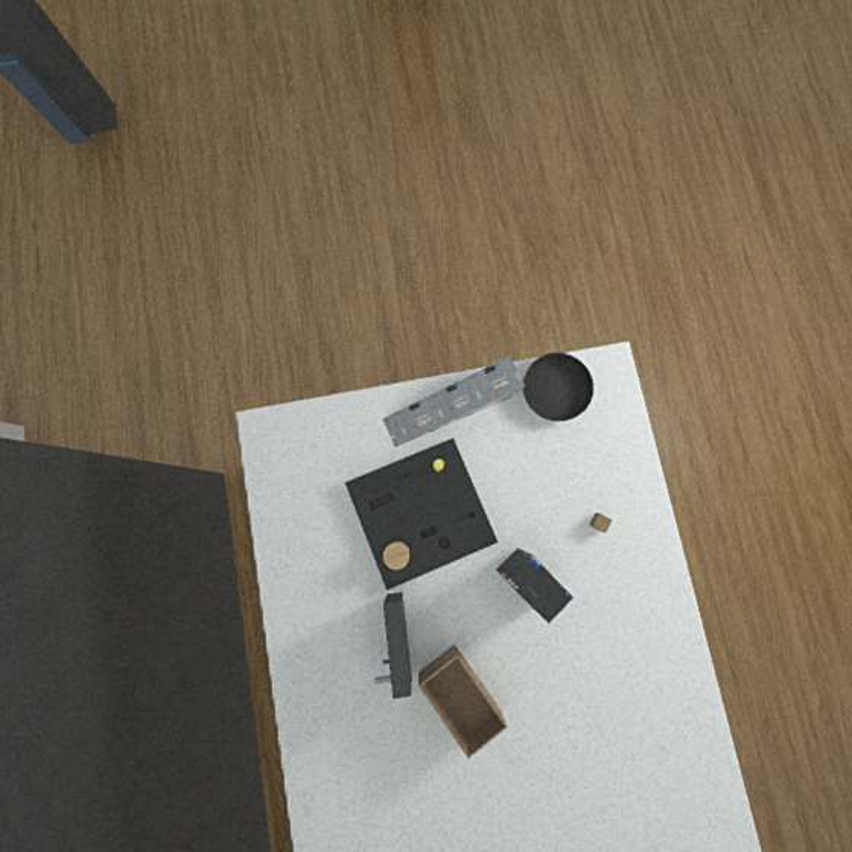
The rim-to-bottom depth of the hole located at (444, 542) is 0.9 centimeters.
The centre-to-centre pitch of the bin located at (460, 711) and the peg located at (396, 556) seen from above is 18.9 centimeters.
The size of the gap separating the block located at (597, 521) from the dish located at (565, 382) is 12.8 centimeters.
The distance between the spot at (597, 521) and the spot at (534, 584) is 14.0 centimeters.
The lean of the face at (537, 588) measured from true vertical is 90°.
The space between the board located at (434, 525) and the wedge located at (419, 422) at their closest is 1.9 centimeters.
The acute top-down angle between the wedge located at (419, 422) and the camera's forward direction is 63°.
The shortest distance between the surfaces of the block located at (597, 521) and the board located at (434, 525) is 12.6 centimeters.
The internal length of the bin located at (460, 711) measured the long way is 9.4 centimeters.
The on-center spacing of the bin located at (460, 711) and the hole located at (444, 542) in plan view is 18.7 centimeters.
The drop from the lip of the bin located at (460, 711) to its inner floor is 4.7 centimeters.
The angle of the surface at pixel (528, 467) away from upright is 90°.
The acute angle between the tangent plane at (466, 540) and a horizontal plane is 0°.
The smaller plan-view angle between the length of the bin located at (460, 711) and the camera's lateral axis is 54°.
